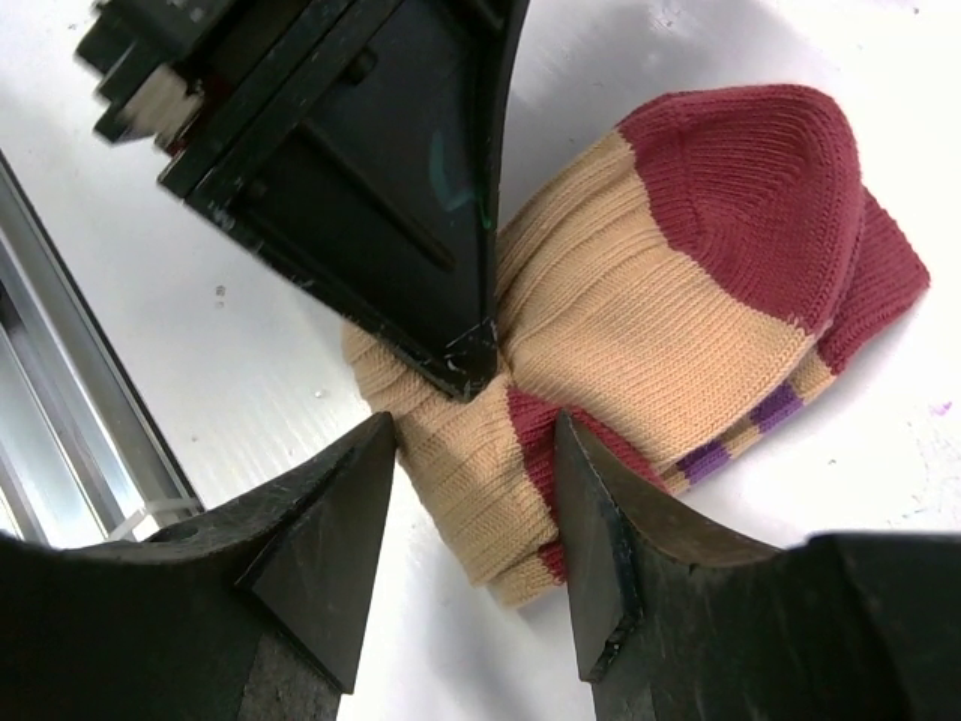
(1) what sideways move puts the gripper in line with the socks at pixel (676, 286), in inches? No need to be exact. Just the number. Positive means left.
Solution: -2
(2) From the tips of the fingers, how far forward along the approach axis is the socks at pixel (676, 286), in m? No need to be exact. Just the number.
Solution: 0.02
